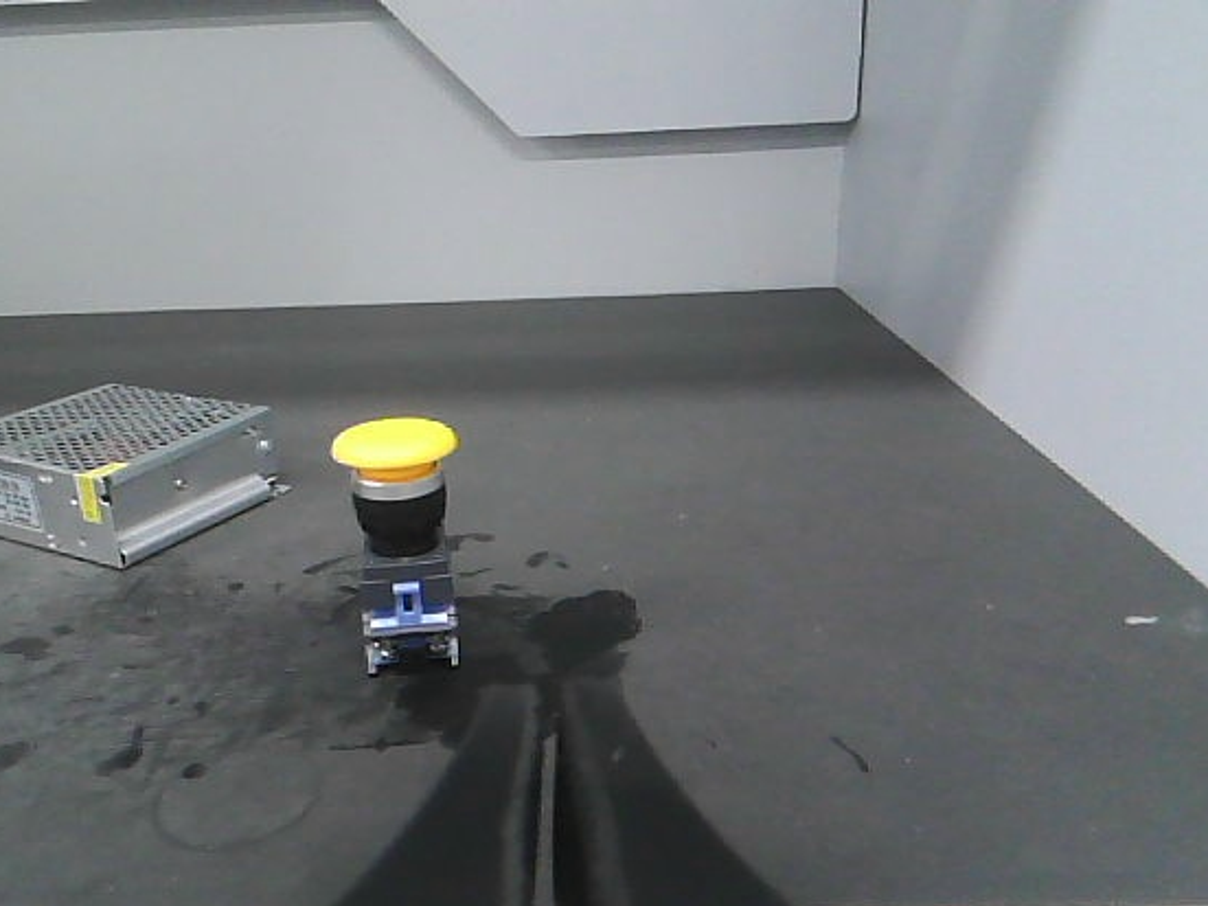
- how long is the thing, the yellow-capped push-button
Roughly is fine. Spell it out.
- four centimetres
